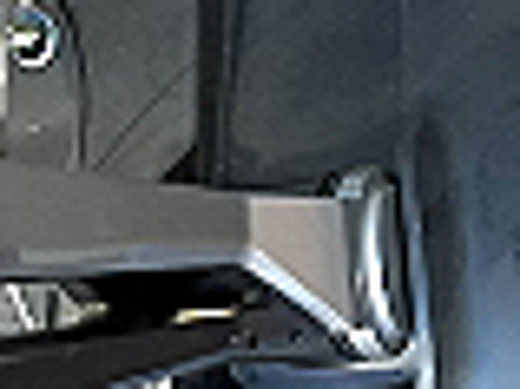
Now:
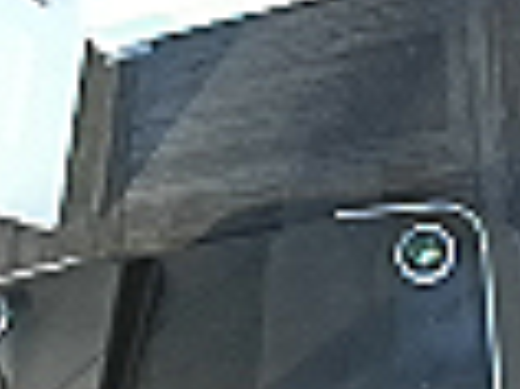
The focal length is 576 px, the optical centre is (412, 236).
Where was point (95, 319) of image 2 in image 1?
[174, 26]
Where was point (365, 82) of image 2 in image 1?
out of view
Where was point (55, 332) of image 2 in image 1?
[124, 48]
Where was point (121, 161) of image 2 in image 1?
out of view
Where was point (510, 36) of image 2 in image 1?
out of view
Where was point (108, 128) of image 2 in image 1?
out of view
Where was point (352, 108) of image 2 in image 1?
out of view
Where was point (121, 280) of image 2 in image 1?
out of view
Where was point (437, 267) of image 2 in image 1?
out of view
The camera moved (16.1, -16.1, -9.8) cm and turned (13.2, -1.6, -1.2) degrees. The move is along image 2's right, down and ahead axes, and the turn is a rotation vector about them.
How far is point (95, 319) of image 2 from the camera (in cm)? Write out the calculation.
In image 1: (174, 26)
Lens distortion: small
Corrected for the turn = (174, 26) rotated by (-13.2, 1.6, 1.2) degrees = (208, 164)
Parallax in y = 164 − 319 = -155 px
Pixels from centre = 164 − 236 = -72 px
Depth = (focal length × move down − pixels from centre × move ahead) ÷ parallax = (576 × (-16.1) − (-72) × (-9.8)) ÷ (-155) = (-9273.6 − 705.6) ÷ (-155) = -9979.2 ÷ (-155) = 64.4 cm
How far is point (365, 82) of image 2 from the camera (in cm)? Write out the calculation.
In image 1: out of view, so can't triangulate
Depth ≈ 94.9 cm
